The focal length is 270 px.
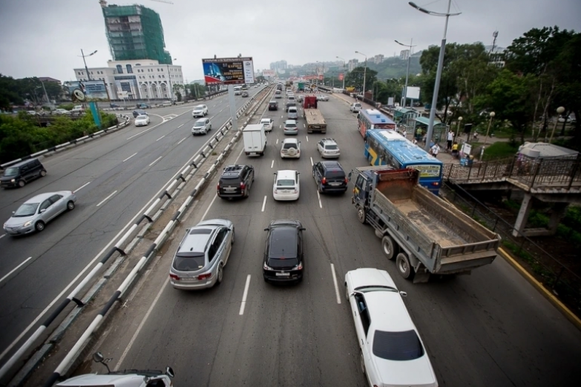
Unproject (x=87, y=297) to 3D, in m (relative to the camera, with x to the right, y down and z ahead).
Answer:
(-7.04, 3.61, 9.32)

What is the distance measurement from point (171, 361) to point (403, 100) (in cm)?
4390

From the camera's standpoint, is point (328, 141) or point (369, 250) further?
point (328, 141)

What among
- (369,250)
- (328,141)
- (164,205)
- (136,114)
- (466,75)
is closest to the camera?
(369,250)

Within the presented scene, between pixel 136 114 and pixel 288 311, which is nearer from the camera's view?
pixel 288 311

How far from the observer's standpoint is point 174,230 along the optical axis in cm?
1339

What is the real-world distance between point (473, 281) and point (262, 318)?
794 centimetres

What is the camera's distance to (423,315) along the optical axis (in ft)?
28.4

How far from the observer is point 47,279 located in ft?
35.0

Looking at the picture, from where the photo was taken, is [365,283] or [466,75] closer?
[365,283]

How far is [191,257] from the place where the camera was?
915 cm

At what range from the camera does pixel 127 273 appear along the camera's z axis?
10.6 meters

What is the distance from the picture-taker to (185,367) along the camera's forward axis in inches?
282

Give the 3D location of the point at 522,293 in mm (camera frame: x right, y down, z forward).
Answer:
(8218, 3558, 9662)

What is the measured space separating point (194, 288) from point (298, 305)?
3.55 m

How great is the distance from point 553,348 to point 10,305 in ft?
57.0

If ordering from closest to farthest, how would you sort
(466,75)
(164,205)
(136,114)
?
(164,205)
(466,75)
(136,114)

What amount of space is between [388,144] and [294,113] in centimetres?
2441

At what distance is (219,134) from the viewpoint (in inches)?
1195

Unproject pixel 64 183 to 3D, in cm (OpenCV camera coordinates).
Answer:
(-1693, -75, 2010)

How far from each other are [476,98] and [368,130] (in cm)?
1463

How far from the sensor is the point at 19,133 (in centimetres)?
2690

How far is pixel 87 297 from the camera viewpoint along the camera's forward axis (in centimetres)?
932
